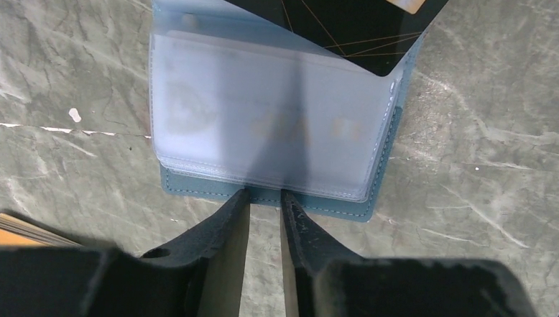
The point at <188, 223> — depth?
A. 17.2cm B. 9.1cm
A.
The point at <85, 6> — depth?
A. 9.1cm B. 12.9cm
B.
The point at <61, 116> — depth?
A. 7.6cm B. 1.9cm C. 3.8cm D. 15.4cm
D.
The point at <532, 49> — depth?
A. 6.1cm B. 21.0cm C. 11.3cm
C.
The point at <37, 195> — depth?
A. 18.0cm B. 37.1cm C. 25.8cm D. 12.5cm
A.
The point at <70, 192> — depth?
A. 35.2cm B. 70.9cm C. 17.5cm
C.
